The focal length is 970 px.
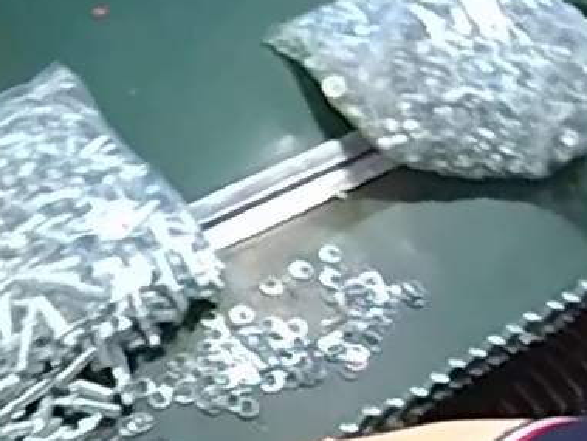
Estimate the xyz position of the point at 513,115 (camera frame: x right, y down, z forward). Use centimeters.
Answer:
(15.5, -7.6, 70.5)

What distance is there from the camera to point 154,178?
646 mm

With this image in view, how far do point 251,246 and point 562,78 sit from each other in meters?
0.26

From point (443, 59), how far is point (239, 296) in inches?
9.10

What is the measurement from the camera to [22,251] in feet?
1.91

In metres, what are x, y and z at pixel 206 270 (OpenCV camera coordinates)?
(-0.055, 0.031, 0.613)

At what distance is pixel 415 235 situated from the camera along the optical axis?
687 mm

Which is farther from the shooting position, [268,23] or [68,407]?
[268,23]

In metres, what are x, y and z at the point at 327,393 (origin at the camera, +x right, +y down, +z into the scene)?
(0.020, 0.103, 0.596)

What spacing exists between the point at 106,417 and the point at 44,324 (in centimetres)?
6.4

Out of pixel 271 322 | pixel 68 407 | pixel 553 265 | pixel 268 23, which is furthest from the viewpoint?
pixel 268 23

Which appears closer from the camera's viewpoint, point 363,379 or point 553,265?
point 363,379

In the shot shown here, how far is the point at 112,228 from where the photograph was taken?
59.9cm

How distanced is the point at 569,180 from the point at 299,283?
220 millimetres

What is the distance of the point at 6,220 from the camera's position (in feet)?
1.96

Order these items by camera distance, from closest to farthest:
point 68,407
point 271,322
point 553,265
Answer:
1. point 68,407
2. point 271,322
3. point 553,265

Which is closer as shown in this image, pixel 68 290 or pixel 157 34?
pixel 68 290

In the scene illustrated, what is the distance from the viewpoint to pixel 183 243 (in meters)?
0.61

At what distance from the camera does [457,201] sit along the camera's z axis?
69.5cm

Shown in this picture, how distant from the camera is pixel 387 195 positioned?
2.258ft

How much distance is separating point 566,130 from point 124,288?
34.1cm

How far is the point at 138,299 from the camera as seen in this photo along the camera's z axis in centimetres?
57.6

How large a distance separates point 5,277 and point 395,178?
27.7 centimetres
